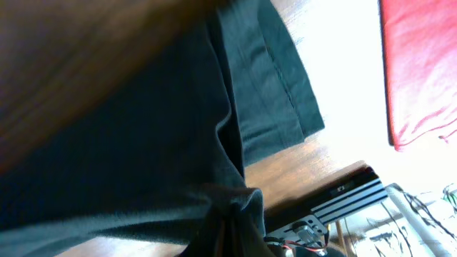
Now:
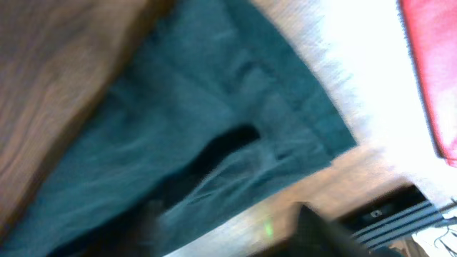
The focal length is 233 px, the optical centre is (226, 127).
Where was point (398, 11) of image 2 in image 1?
[380, 26]
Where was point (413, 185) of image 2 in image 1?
[369, 166]
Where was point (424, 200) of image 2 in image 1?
[376, 177]
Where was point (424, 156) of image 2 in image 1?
[380, 142]
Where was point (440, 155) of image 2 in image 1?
[391, 142]
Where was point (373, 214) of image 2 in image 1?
[339, 189]
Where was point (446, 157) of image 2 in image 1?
[395, 143]
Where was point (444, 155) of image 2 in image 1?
[394, 142]
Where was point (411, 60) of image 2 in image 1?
[382, 63]
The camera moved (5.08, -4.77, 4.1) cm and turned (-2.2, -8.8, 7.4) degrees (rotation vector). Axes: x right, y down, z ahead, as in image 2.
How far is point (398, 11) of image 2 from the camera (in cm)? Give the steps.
Match in image 1: (380, 26)
Lens distortion: small
With the camera's turn undone = (380, 26) rotated by (2.2, 8.8, -7.4) degrees = (424, -23)
Disparity in y = -23 - 11 = -34 px
Pixels from centre = -23 - 127 = -150 px
Depth = (focal length * move down - pixels from centre * move ahead) / disparity = (233 * (-4.77) - (-150) * 4.1) / (-34) = (-1111.41 - (-615)) / (-34) = -496.41 / (-34) = 14.6 cm
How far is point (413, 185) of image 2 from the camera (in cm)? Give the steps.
Match in image 1: (369, 166)
Lens distortion: small
With the camera's turn undone = (369, 166) rotated by (2.2, 8.8, -7.4) degrees = (427, 138)
Disparity in y = 138 - 185 = -47 px
Pixels from centre = 138 - 127 = 11 px
Depth = (focal length * move down - pixels from centre * move ahead) / disparity = (233 * (-4.77) - 11 * 4.1) / (-47) = (-1111.41 - 45.1) / (-47) = -1156.51 / (-47) = 24.6 cm
